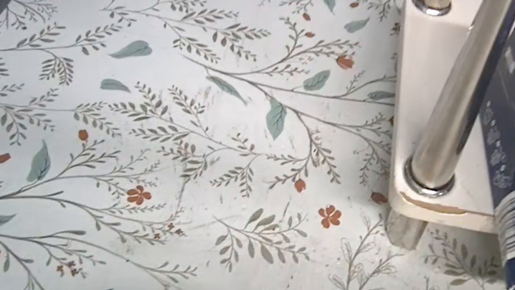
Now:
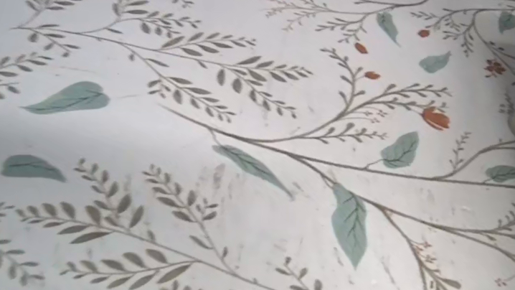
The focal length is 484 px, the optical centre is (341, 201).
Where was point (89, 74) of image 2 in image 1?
[141, 36]
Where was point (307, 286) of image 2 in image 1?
[246, 146]
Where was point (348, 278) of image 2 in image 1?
[269, 144]
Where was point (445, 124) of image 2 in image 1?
[350, 65]
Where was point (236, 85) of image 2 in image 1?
[223, 42]
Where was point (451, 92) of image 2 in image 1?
[361, 45]
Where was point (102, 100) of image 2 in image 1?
[149, 51]
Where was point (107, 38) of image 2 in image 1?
[151, 14]
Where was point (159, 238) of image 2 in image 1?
[175, 121]
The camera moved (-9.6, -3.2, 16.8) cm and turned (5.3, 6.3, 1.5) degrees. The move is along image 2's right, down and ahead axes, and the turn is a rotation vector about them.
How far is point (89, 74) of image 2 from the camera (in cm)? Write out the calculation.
Same point in image 1: (141, 36)
Lens distortion: small, but non-square pixels can throw off triangulation
Estimated depth ≈ 22.1 cm
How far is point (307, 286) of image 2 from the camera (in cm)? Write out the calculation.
Same point in image 1: (246, 146)
Lens distortion: small, but non-square pixels can throw off triangulation
Estimated depth ≈ 17.9 cm
